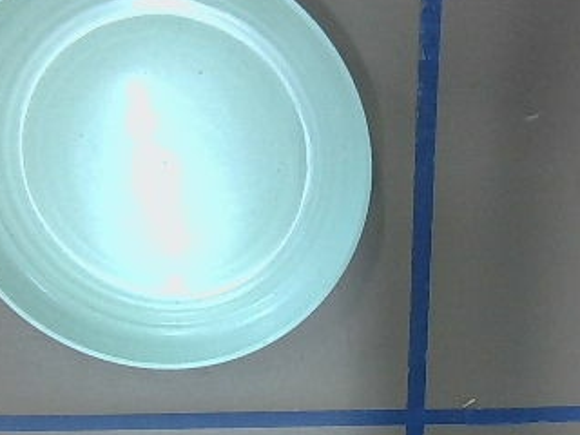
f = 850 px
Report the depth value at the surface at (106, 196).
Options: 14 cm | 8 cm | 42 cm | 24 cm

42 cm

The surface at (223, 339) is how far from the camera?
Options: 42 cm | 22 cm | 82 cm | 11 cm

42 cm

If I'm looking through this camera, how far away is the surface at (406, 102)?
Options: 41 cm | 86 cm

41 cm

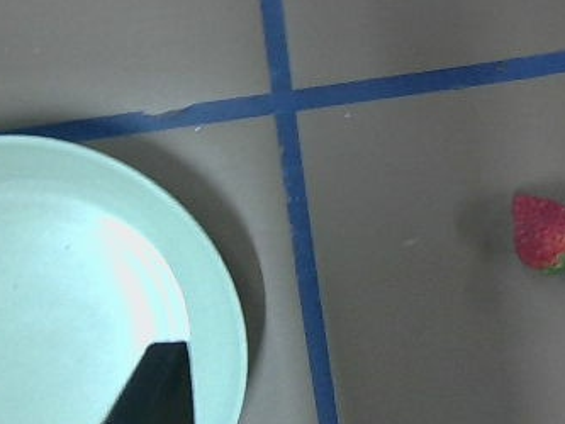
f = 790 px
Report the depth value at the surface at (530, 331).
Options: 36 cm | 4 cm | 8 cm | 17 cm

36 cm

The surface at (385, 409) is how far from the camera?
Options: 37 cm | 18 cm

37 cm

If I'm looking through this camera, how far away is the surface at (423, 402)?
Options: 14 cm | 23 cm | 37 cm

37 cm

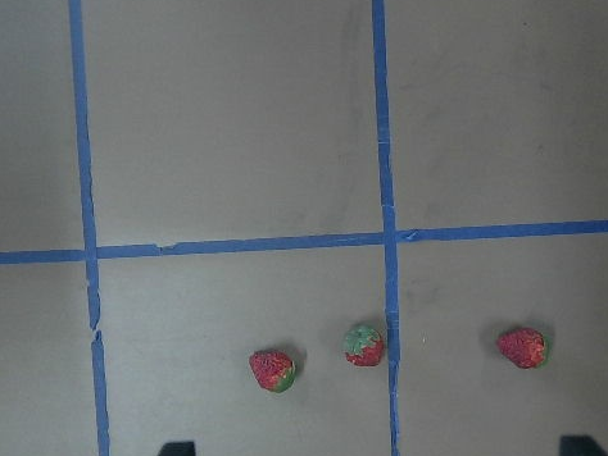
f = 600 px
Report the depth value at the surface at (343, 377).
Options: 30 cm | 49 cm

49 cm

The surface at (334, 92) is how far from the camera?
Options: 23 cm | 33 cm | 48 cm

48 cm

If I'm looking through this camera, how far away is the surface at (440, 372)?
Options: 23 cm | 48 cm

48 cm

